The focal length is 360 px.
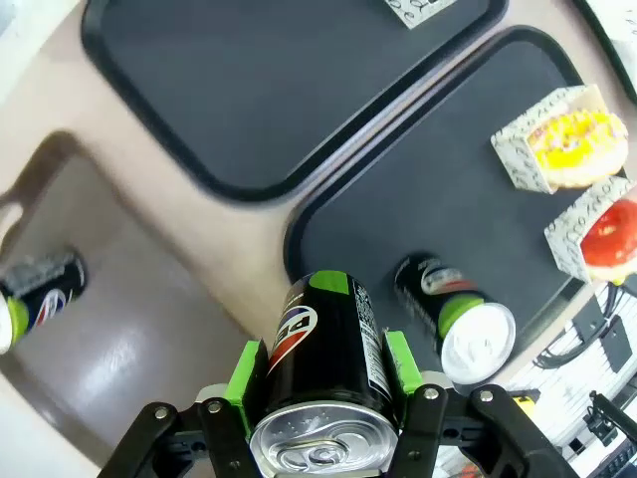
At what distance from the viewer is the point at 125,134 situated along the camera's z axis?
0.26 m

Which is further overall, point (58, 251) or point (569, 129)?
point (58, 251)

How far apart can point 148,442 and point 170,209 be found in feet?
0.71

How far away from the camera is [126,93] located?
0.25m

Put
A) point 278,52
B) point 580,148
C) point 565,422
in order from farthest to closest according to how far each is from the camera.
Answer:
1. point 565,422
2. point 278,52
3. point 580,148

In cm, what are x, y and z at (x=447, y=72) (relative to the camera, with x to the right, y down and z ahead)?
(11.0, -14.5, 26.9)

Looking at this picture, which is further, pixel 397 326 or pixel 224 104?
pixel 397 326

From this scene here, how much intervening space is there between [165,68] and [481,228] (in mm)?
305

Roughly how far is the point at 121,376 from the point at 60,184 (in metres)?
0.20

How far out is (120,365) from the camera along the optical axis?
30.8 centimetres

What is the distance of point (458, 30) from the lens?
0.854 feet

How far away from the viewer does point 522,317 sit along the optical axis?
13.01 inches

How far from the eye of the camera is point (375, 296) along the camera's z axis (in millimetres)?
311

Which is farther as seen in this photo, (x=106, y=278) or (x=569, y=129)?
(x=106, y=278)

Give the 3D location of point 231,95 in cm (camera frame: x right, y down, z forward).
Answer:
(-6.8, -11.7, 26.3)

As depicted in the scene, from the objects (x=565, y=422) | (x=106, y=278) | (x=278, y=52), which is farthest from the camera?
(x=565, y=422)

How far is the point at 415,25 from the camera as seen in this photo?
25.2 cm

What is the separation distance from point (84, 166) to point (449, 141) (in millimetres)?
316

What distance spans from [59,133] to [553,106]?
0.42m

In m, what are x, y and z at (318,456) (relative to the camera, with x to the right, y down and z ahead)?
(0.000, 0.077, 0.115)

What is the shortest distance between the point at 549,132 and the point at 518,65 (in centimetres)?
8.5

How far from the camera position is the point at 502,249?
0.31 metres

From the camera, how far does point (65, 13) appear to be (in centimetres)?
22.9
